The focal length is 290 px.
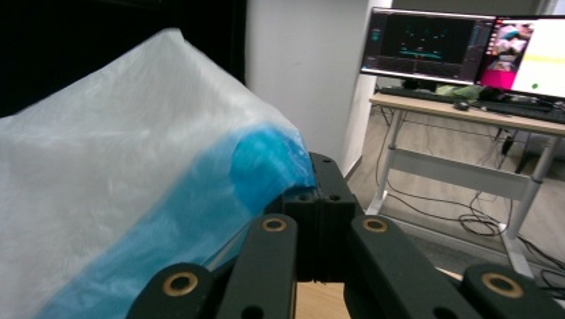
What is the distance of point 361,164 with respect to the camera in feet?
8.28

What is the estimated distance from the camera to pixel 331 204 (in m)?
0.08

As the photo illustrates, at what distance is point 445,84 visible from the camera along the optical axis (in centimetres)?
160.2

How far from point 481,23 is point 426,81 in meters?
0.35

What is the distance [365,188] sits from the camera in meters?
2.10

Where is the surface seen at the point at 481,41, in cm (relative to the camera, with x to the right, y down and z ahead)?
(100.4, -59.6, 147.7)

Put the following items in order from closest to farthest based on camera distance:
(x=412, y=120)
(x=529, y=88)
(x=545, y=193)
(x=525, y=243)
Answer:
1. (x=529, y=88)
2. (x=525, y=243)
3. (x=545, y=193)
4. (x=412, y=120)

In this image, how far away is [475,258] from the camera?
152.7 centimetres

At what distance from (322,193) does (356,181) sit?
2.18m

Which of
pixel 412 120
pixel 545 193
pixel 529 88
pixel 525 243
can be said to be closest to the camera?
pixel 529 88

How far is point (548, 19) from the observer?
4.348 feet

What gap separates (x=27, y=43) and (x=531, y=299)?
1.32m

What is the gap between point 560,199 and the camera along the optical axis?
2254mm

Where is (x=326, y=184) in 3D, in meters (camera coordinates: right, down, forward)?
(0.013, 0.008, 0.090)

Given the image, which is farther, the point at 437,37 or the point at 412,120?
the point at 412,120

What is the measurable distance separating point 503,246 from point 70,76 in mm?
2236

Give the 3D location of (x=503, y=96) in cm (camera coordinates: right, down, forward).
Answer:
(111.0, -31.6, 147.3)

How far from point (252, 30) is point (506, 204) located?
81.31 inches

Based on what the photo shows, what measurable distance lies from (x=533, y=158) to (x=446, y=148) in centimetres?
72.0

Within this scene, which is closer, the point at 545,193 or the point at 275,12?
the point at 275,12

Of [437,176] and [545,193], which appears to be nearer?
[437,176]

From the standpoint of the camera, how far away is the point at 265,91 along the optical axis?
1864mm

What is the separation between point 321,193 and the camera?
84 mm
